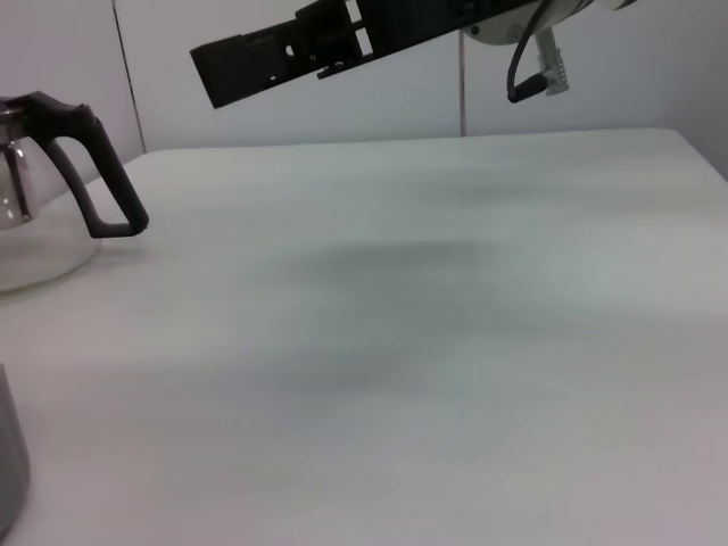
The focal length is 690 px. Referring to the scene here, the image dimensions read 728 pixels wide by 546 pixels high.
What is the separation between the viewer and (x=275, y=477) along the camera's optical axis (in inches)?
10.48

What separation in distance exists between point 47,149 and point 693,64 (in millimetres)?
619

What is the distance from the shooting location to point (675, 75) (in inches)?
28.43

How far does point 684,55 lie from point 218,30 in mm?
496

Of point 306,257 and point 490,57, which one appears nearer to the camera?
point 306,257

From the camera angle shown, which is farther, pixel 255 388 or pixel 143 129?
pixel 143 129

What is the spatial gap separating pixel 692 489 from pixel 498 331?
0.13 m

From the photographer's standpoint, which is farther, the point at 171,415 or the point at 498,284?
the point at 498,284

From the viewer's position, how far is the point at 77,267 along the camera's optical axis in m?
0.49

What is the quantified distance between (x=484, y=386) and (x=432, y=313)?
7.6 cm

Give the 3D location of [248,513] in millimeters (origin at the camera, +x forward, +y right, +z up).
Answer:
(249, -38, -84)

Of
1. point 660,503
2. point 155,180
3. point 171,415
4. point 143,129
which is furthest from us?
point 143,129

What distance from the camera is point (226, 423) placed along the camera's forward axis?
0.987 feet

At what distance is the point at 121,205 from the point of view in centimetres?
46.5

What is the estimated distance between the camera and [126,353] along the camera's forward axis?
0.37 metres

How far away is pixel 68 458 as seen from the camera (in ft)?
0.94

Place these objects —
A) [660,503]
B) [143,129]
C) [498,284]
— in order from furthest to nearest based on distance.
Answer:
[143,129] > [498,284] > [660,503]

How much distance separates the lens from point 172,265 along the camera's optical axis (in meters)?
0.48

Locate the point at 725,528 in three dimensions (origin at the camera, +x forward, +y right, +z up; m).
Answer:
(0.224, 0.119, -0.081)

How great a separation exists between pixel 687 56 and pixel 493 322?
0.51 m

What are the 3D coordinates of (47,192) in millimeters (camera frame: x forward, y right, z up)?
(648, -287, 79)

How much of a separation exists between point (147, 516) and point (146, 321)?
0.17 m

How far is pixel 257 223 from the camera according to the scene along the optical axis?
54.8cm
